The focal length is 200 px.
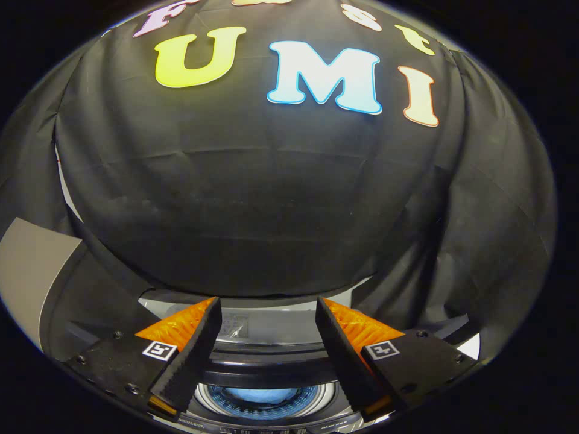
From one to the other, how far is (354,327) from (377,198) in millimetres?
669

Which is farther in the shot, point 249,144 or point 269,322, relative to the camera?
point 249,144

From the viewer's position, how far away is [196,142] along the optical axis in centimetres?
52.3

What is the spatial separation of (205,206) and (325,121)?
50.2cm

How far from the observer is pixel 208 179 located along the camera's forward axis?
23.21 inches

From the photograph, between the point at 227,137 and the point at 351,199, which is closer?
the point at 227,137

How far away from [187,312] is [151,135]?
25.63 inches

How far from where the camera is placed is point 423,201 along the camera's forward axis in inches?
28.40

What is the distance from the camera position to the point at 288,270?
83.8cm

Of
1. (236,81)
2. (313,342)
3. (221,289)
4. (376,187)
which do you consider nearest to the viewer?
(313,342)

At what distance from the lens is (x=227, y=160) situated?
1.855ft

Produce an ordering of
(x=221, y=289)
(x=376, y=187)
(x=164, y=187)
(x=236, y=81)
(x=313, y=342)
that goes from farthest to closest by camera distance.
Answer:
(x=221, y=289) > (x=376, y=187) > (x=164, y=187) > (x=236, y=81) > (x=313, y=342)

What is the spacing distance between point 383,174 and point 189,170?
65.4 centimetres

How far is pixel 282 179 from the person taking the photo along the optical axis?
0.613 meters

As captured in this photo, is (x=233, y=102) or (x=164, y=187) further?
(x=164, y=187)

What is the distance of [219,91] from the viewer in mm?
448

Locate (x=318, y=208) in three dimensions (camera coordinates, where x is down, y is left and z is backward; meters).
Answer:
(-0.033, -0.100, -0.682)

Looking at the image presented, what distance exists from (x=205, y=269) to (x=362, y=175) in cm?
75.6

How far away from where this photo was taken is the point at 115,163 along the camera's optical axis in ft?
1.561

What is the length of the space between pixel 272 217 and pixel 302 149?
0.922 ft

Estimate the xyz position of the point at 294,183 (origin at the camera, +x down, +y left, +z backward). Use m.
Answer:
(-0.123, -0.015, -0.624)

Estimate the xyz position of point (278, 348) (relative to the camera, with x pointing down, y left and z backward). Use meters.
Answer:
(0.233, 0.011, -0.240)

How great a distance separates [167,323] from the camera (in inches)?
3.45
